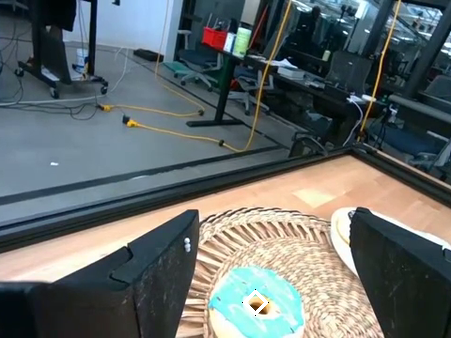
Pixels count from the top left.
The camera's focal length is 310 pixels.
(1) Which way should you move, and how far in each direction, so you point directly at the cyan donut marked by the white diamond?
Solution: 0.4cm to the left, then 13.1cm down
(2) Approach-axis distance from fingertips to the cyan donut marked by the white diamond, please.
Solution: 10.2cm
